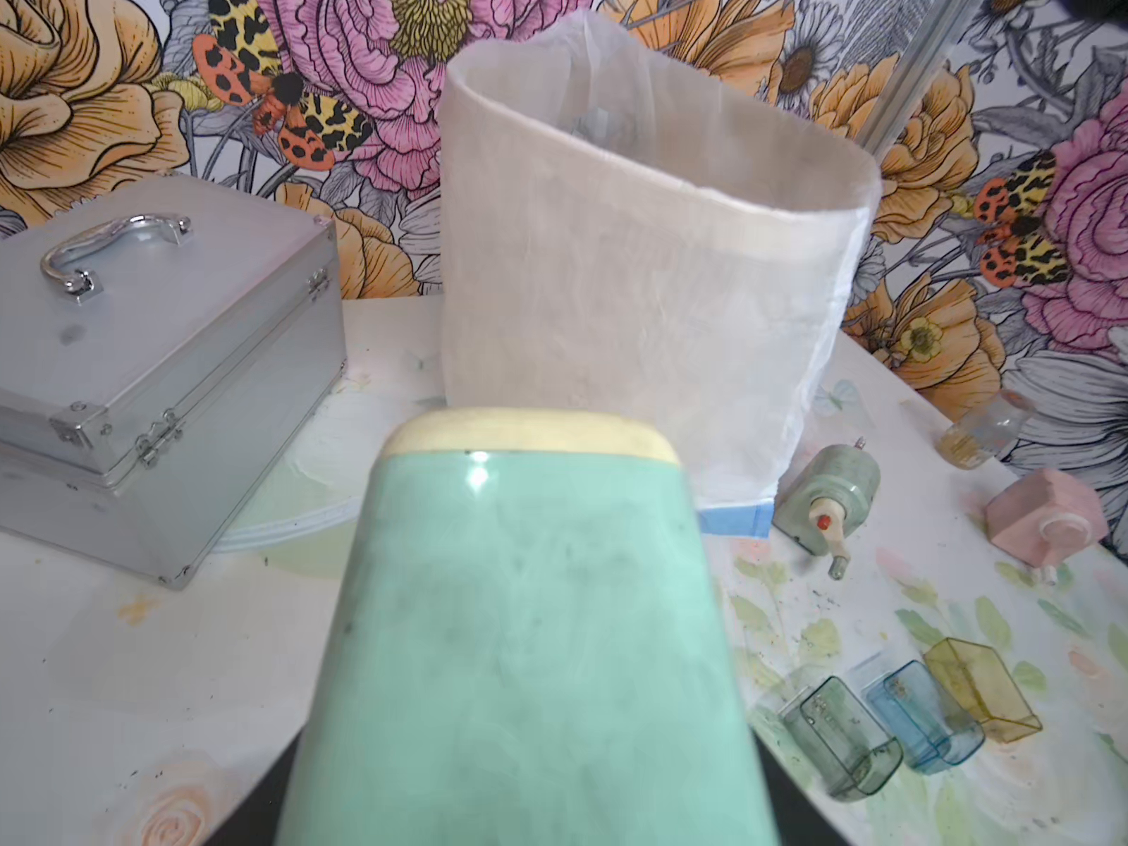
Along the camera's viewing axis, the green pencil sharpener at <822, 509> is 42.0 cm out.
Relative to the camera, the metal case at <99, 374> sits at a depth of 25.5 cm.
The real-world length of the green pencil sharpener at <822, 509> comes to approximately 9.8 cm.
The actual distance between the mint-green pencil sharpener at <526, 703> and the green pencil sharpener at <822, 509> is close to 45.3 cm.
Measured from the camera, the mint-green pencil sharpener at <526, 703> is 5.3 cm away.
